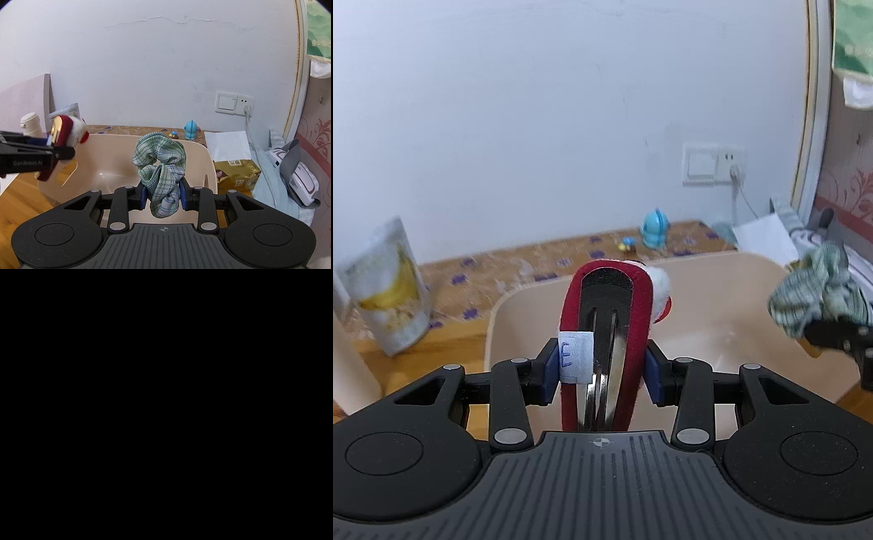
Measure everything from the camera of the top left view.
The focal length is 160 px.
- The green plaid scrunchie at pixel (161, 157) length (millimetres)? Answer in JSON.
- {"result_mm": 69}
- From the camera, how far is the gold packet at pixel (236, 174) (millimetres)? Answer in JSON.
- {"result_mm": 313}
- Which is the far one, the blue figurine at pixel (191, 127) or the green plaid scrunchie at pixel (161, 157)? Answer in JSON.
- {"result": "blue figurine"}
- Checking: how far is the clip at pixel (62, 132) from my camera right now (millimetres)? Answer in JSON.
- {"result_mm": 175}
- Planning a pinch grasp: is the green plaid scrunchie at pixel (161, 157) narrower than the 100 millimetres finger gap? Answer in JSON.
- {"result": true}
